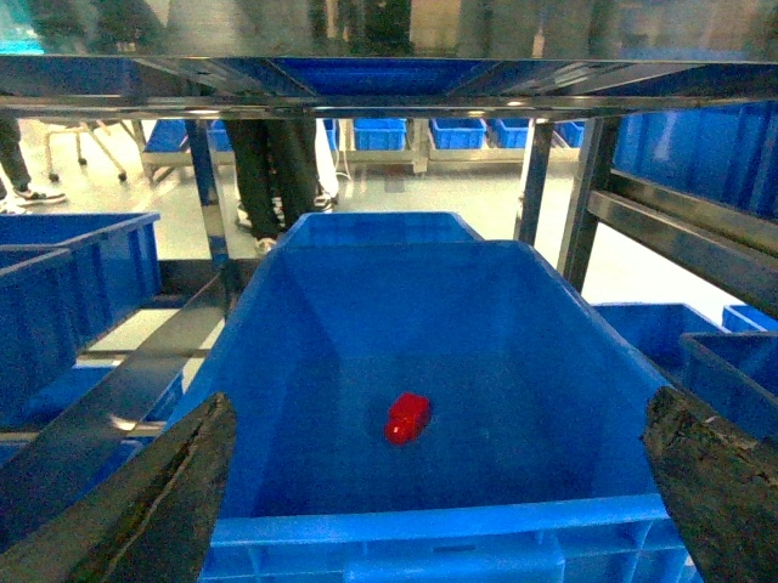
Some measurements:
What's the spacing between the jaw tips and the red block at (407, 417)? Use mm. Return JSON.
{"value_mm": 440}
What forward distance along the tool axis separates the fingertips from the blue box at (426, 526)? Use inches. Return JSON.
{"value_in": 2.7}
